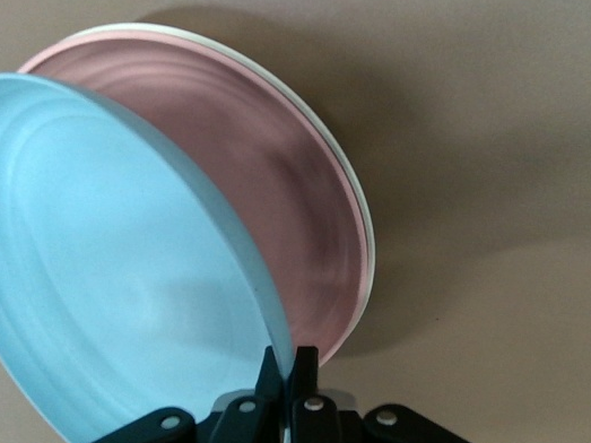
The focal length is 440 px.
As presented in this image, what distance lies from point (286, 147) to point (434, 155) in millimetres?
66

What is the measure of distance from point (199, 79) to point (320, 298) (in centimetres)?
10.8

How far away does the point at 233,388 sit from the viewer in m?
0.180

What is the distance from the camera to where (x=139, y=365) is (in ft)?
0.634

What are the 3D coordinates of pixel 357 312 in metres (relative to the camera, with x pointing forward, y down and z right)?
(0.196, 0.041, 0.028)

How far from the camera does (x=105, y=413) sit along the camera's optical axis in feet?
0.660

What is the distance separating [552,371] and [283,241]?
0.517 ft

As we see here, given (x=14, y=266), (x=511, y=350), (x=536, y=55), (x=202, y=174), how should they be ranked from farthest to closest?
(x=511, y=350)
(x=14, y=266)
(x=536, y=55)
(x=202, y=174)

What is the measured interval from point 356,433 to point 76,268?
13.1 cm

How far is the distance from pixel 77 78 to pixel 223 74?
6.4cm

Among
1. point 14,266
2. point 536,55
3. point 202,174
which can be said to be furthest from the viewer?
point 14,266

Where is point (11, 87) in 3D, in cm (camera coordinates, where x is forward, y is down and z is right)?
(13.9, -4.2, -8.8)

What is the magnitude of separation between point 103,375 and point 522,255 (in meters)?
0.197

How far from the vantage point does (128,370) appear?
196 mm

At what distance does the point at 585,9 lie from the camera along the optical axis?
0.146 meters

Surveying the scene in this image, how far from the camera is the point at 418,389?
10.02 inches

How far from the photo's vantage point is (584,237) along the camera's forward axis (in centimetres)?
18.3

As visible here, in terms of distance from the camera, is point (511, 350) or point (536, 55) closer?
point (536, 55)

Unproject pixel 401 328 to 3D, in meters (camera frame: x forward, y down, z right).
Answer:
(0.238, 0.058, 0.058)

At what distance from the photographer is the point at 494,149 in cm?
17.8

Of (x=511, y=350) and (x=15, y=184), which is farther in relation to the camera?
(x=511, y=350)

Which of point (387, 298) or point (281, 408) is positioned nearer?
point (281, 408)

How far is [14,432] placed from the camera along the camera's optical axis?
0.388 meters
